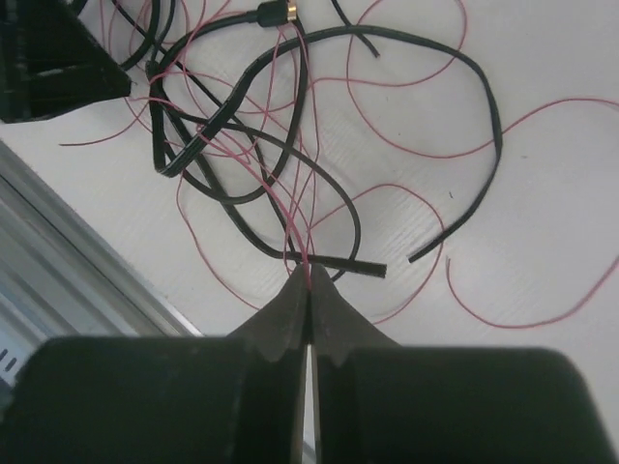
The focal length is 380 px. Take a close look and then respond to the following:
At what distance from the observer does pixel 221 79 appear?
0.885 ft

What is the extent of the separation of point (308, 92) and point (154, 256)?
17.1cm

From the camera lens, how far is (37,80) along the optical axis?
0.194m

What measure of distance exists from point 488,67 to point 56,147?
32.4 centimetres

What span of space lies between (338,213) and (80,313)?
0.229m

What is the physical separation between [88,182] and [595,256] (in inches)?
14.71

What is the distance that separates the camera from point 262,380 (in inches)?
1.67

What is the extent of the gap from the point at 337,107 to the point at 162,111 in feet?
0.409

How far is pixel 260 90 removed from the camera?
0.267 metres

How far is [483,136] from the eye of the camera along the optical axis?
25.2cm

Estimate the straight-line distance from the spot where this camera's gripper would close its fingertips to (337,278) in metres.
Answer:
0.129

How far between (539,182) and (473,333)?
0.374ft

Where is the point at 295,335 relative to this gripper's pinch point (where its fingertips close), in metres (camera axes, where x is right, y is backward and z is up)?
(-0.002, 0.064, -0.005)

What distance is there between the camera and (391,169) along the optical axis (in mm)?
263

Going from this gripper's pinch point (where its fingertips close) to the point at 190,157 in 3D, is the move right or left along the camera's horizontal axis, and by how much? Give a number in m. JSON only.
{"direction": "left", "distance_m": 0.061}

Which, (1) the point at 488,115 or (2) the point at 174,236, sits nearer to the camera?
(1) the point at 488,115

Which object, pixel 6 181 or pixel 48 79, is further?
pixel 6 181

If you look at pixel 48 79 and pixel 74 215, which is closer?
pixel 48 79

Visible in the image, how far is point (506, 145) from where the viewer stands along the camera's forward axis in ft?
0.823

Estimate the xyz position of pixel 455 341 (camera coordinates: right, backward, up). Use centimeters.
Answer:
(10.5, -27.2, -7.6)

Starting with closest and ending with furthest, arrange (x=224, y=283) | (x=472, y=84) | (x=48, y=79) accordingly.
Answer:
1. (x=48, y=79)
2. (x=472, y=84)
3. (x=224, y=283)

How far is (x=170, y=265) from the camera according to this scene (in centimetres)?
29.4

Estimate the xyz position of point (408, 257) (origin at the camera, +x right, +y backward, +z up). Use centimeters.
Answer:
(7.0, -26.9, -1.5)

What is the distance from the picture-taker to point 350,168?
0.873ft

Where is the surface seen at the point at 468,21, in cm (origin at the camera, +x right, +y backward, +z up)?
(10.3, -24.4, 14.1)

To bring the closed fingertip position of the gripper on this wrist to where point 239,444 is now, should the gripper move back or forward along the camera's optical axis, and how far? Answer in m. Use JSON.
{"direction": "back", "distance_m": 0.115}

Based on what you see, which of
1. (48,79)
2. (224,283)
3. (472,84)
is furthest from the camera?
(224,283)
